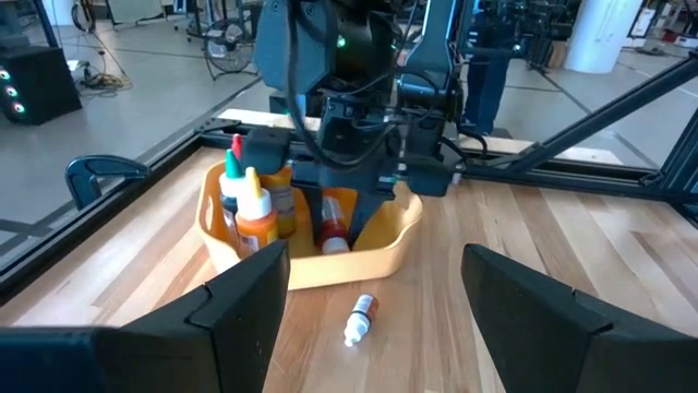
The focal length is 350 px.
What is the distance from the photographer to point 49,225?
1.666m

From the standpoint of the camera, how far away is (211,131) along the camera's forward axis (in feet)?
1.942

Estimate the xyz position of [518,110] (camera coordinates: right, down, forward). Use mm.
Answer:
(1577, -833, 3312)

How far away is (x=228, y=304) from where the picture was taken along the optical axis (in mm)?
67

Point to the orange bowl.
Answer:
(382,246)

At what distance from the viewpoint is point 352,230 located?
347 millimetres

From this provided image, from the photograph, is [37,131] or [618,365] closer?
[618,365]

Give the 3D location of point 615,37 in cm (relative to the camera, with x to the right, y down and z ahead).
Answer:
(316.6, -193.4, 418.3)

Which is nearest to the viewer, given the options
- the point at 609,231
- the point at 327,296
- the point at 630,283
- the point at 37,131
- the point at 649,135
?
the point at 327,296

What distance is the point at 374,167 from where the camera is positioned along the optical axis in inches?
10.54

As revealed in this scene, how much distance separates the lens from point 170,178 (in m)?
0.498

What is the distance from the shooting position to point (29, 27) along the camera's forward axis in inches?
119.25

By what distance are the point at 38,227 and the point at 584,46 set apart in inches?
216.04

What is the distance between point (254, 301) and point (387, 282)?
28.9 centimetres

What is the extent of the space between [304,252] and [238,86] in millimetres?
3687

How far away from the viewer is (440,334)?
30.5 cm

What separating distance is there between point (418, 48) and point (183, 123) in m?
2.779

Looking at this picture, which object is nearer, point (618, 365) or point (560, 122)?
point (618, 365)
